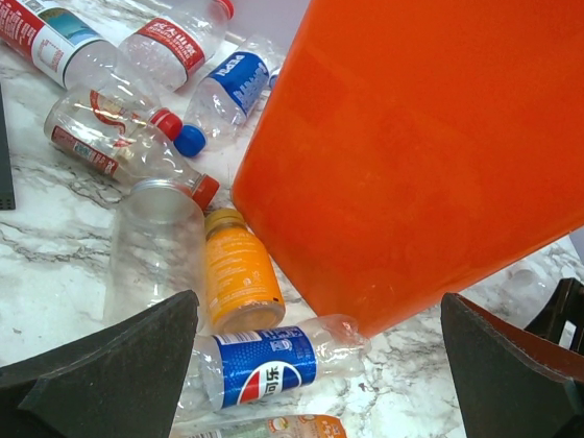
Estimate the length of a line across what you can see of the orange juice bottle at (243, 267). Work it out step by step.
True size ≈ 5.8 cm
Opposite edges: (204, 273), (272, 264)
Apparent size = √((272 - 204)² + (273 - 264)²) = 69 px
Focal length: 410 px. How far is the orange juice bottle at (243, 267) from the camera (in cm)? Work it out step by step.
Depth = focal length · true size / apparent size = 410 · 5.8 / 69 = 34.5 cm
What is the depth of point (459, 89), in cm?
24.1
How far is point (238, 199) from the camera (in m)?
0.439
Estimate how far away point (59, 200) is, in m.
0.352
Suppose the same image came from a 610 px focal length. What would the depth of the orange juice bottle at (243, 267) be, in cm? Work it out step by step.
Depth = focal length · true size / apparent size = 610 · 5.8 / 69 = 51.3 cm
